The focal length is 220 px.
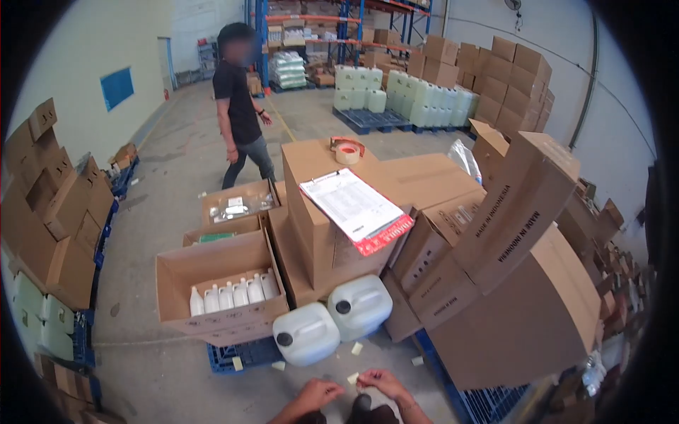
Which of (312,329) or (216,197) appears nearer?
(312,329)

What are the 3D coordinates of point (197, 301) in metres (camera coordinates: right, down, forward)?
(-0.707, 0.452, 0.933)

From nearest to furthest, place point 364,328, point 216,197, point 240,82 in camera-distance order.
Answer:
1. point 364,328
2. point 240,82
3. point 216,197

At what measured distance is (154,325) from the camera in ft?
4.260

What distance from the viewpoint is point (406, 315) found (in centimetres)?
125.8

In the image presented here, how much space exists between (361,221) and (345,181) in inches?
8.21

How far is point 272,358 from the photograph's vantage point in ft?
3.753

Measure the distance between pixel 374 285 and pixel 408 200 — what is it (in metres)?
0.469

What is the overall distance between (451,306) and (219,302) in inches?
43.42

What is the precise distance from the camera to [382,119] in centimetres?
395.8

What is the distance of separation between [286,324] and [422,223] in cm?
73.1

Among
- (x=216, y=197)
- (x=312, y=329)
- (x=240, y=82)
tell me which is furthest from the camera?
(x=216, y=197)

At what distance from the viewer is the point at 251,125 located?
1.329 metres

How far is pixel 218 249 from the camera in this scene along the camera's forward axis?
3.101ft

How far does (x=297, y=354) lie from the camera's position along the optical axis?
0.802 metres

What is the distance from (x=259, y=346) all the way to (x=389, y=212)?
1.178 m

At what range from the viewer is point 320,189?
746mm

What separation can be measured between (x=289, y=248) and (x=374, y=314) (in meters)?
0.554

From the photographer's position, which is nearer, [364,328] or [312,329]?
[312,329]

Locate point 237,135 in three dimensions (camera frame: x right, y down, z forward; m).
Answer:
(-0.647, -0.558, 1.332)

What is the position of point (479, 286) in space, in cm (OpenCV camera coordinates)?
(50.0, 23.5, 57.9)

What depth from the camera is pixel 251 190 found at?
1.619 m
